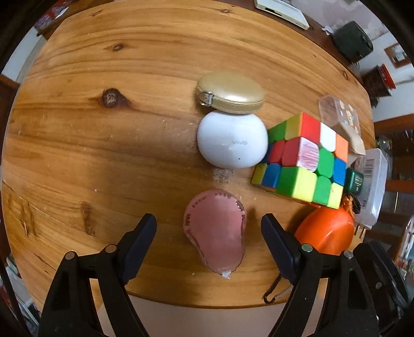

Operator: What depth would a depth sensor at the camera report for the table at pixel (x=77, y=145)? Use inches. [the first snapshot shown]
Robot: Roughly 4.2 in.
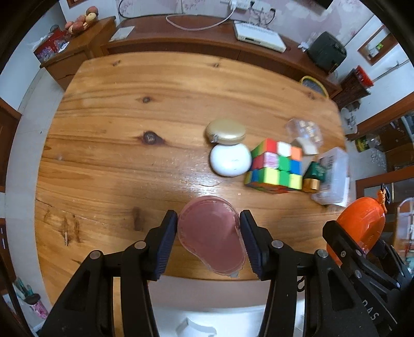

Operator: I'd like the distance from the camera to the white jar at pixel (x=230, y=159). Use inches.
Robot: 7.6 in or so.
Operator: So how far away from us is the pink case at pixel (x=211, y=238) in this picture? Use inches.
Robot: 4.1 in from the camera.
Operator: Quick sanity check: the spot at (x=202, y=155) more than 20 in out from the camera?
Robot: No
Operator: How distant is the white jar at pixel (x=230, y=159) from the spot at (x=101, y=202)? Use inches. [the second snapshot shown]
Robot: 7.1 in or so.
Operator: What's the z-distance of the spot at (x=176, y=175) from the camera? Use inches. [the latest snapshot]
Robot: Close to 8.0 in.
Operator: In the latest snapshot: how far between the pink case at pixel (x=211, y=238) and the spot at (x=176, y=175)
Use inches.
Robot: About 4.5 in, straight-line.
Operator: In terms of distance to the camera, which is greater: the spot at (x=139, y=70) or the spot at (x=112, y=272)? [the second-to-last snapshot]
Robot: The spot at (x=139, y=70) is deeper.
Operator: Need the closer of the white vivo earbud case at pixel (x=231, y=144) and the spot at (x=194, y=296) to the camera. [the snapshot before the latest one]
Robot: Going with the white vivo earbud case at pixel (x=231, y=144).
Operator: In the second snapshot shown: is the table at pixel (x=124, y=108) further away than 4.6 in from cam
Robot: Yes
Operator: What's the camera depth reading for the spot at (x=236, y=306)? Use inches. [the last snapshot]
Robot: The camera is 6.9 in from the spot at (x=236, y=306).
